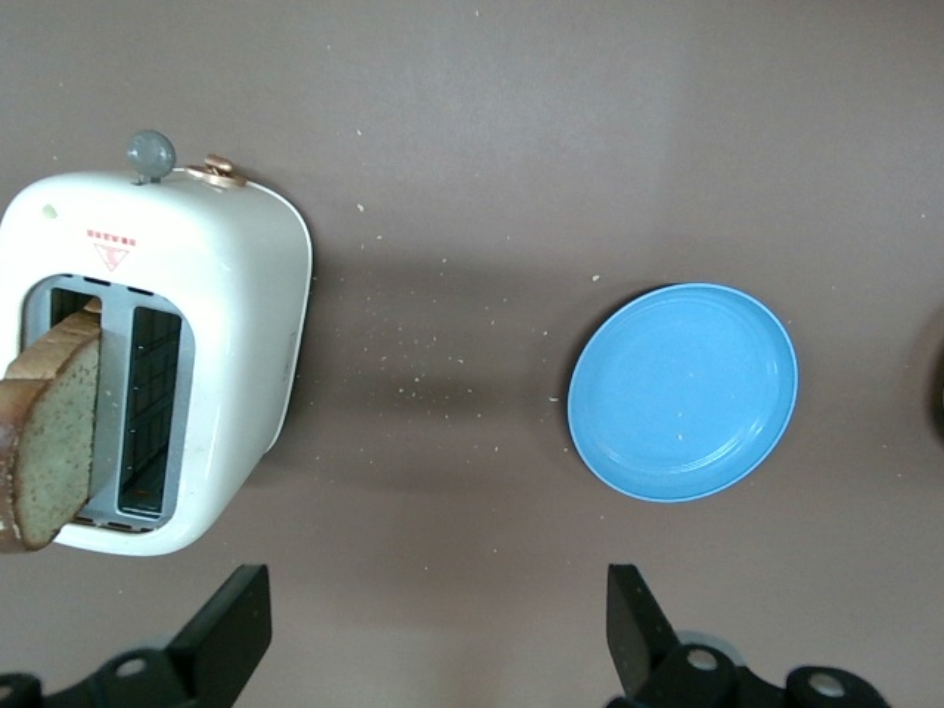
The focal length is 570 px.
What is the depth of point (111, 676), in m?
0.101
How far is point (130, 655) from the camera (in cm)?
10.5
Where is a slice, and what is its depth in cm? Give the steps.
Location: (50, 384)
Edges: (40, 548), (51, 329)
Span in pixels = √((51 - 40)² + (548 - 329)²) = 219 px
Real span ≈ 11.2 cm
Depth = focal length × real span / span in pixels = 570 × 11.2 / 219 = 29.2 cm
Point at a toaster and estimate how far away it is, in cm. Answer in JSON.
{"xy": [192, 254], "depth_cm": 29.3}
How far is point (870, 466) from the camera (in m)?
0.542
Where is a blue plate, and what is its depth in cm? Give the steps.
Location: (683, 398)
Edges: (599, 476), (767, 308)
Span in pixels = √((767 - 599)² + (476 - 308)²) = 238 px
Real span ≈ 19.9 cm
Depth = focal length × real span / span in pixels = 570 × 19.9 / 238 = 47.7 cm
